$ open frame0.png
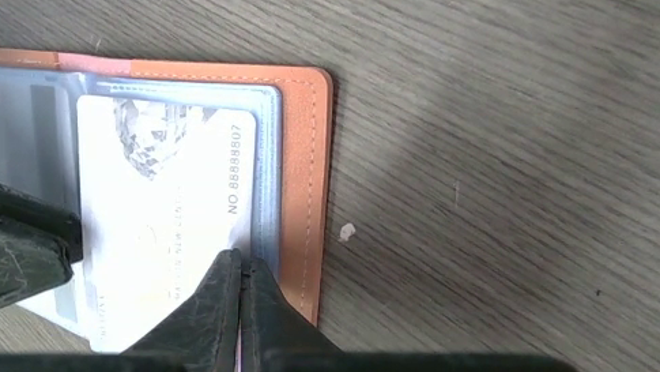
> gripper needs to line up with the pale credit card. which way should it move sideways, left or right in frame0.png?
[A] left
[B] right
A
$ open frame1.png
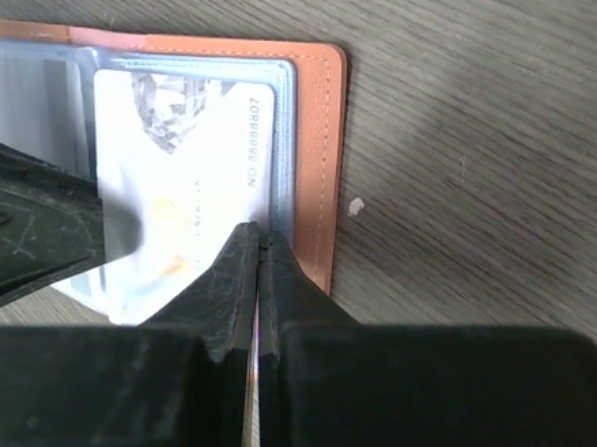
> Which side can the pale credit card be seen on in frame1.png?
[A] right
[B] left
B
